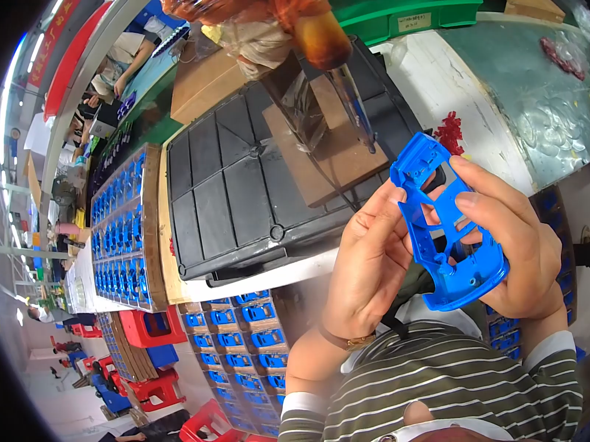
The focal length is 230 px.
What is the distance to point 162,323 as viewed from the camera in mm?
1644

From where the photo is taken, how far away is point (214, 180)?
1.075ft

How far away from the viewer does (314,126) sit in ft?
0.674

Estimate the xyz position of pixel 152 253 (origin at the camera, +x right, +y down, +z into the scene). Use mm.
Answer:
(-375, 85, 501)

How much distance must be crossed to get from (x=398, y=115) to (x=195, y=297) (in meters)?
0.515

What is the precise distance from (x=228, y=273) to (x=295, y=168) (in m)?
0.197

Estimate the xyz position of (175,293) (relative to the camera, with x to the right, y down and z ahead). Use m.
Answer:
(-0.301, 0.178, 0.488)

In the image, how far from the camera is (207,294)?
1.462 ft

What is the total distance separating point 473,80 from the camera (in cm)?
24.8

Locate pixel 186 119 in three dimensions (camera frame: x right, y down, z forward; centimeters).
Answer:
(-26.8, -23.7, 46.3)

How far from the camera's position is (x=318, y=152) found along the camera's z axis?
0.792 ft

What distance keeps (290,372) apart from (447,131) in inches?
17.68

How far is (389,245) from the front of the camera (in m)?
0.171

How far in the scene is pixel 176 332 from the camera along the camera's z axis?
1.314 metres

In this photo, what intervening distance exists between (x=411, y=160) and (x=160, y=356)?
2.206 meters

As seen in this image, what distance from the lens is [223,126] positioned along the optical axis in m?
0.333

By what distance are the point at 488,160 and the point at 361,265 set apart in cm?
28.5
